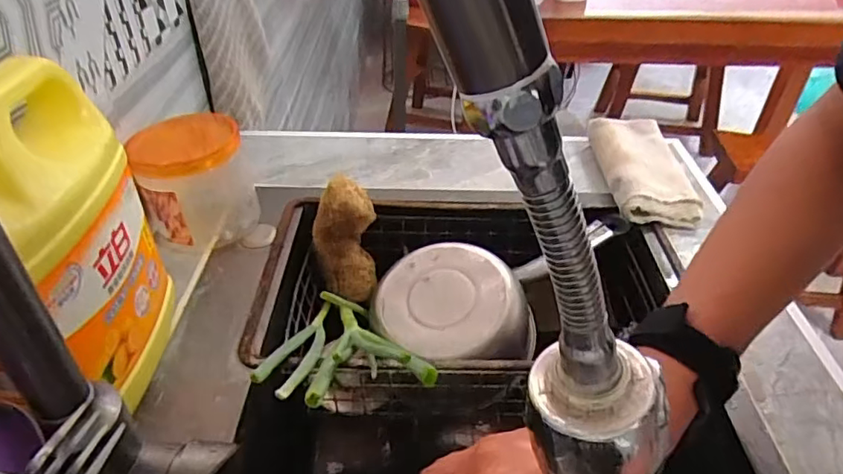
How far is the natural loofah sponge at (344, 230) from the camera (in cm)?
57.7
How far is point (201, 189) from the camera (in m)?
0.500
